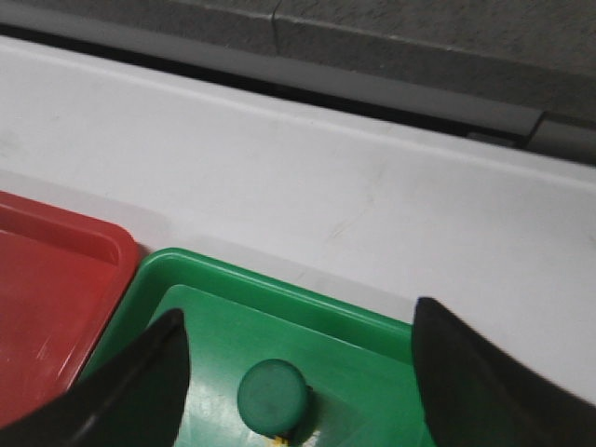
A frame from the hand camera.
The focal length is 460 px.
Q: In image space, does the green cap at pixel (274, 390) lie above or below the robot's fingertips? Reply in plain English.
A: In the picture, the green cap at pixel (274, 390) is below the robot's fingertips.
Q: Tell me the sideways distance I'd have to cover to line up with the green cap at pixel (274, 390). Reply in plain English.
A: Measured left/right from the fingertips, the green cap at pixel (274, 390) sits 1.5 cm to the left.
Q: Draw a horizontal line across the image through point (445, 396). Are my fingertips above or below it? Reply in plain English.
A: In the image, the fingertips are above point (445, 396).
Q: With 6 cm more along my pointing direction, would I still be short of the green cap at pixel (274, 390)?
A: Yes.
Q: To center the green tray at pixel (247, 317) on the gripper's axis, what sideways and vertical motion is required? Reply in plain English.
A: The alignment correction needed for the green tray at pixel (247, 317) in gripper coordinates is 4.1 cm to the left and 12.5 cm down.
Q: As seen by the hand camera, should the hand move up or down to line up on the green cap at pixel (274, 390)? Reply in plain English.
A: For the fingers to point right at the green cap at pixel (274, 390), the wrist-cam view says move down.
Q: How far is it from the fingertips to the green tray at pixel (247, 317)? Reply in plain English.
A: The distance separating the green tray at pixel (247, 317) from the fingertips is 23.8 cm.
